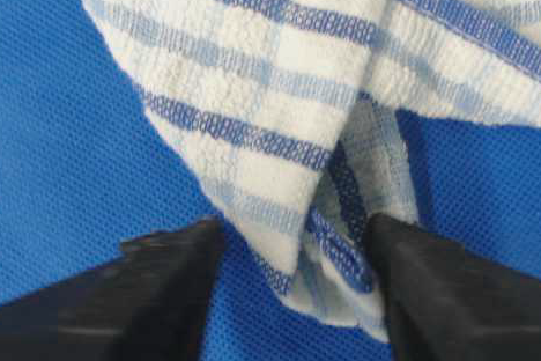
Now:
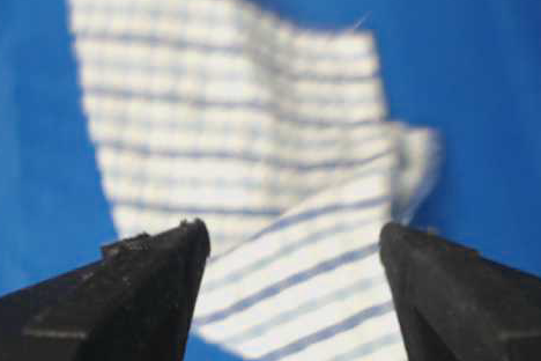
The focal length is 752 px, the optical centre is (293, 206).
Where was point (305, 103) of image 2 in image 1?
out of view
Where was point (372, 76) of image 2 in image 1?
out of view
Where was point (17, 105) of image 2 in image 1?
out of view
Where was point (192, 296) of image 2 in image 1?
on the gripper
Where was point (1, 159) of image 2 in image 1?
out of view
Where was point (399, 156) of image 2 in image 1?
out of view
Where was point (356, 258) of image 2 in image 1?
out of view
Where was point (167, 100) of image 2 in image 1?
out of view
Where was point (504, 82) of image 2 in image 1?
out of view
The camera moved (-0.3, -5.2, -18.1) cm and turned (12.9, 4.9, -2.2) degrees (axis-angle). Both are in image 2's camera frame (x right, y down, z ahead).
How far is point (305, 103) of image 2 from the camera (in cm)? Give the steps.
Same point in image 1: out of view, so can't triangulate
Depth by eye ≈ 37.8 cm
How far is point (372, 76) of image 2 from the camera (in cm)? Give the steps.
Same point in image 1: out of view, so can't triangulate
Depth by eye ≈ 39.3 cm
